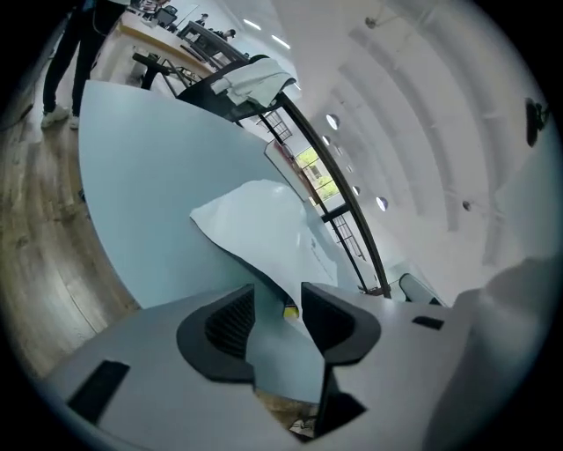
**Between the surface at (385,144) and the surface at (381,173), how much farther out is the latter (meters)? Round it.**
1.2

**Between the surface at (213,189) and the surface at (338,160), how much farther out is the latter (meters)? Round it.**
5.9

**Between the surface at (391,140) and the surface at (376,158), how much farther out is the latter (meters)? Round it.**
1.2

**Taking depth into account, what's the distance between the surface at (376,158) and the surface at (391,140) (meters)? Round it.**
1.3

